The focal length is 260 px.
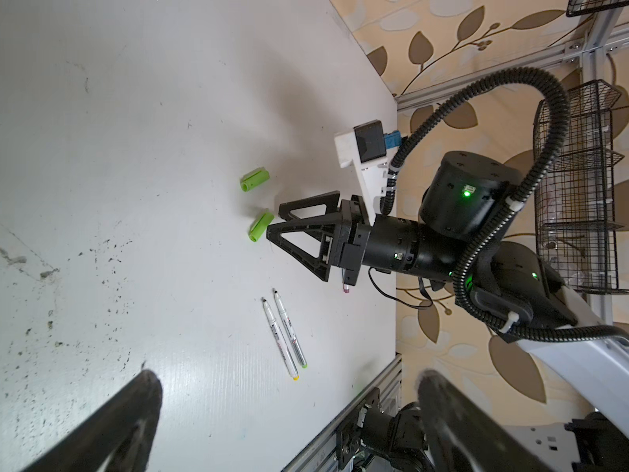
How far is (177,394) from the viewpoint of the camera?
0.227m

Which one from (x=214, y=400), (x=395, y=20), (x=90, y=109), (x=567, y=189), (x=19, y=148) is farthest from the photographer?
(x=567, y=189)

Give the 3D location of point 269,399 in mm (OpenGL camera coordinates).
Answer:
(-59, -192, -328)

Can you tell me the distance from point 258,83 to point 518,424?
0.870 metres

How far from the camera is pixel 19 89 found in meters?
0.144

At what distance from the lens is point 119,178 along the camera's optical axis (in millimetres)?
190

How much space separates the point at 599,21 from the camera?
0.567 metres

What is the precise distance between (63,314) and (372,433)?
53.0 centimetres

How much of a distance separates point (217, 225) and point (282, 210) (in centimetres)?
9.4

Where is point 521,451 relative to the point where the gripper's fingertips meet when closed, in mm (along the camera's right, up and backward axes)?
(57, 3, 29)

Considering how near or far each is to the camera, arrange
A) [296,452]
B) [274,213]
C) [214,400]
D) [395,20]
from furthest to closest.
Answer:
[395,20] → [296,452] → [274,213] → [214,400]

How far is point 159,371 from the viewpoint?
0.213 metres

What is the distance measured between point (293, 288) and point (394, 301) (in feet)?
1.495

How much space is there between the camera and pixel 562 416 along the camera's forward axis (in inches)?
24.67

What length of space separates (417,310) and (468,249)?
58.3 cm

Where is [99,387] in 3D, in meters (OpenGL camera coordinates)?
(-0.157, -0.103, -0.177)

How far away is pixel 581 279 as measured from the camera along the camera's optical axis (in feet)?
1.696

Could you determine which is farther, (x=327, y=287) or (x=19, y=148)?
(x=327, y=287)

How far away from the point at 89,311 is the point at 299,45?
41.1 cm

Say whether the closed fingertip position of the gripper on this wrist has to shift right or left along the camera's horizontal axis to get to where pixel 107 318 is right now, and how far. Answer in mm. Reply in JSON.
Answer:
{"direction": "left", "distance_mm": 146}

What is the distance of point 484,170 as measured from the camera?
0.246 meters

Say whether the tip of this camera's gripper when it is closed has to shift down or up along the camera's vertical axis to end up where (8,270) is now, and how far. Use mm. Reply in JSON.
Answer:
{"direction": "up", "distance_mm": 31}

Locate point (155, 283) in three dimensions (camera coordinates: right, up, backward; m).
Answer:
(-0.136, -0.038, -0.212)

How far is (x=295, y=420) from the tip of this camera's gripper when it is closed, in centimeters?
33.8

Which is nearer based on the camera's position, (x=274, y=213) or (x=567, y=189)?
(x=274, y=213)

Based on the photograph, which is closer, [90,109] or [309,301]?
[90,109]

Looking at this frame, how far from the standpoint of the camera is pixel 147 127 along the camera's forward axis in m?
0.207
